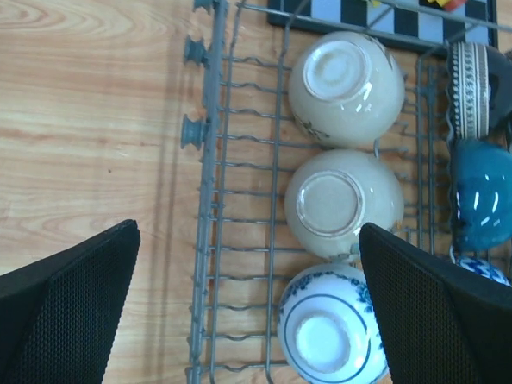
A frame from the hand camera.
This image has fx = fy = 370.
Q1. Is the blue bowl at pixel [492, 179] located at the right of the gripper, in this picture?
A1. Yes

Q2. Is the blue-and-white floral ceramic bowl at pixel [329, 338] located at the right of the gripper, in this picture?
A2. Yes

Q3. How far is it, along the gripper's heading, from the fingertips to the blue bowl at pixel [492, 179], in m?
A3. That'd be 0.148 m.

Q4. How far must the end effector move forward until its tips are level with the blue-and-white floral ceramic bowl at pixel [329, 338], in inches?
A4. 0.7 in or so.

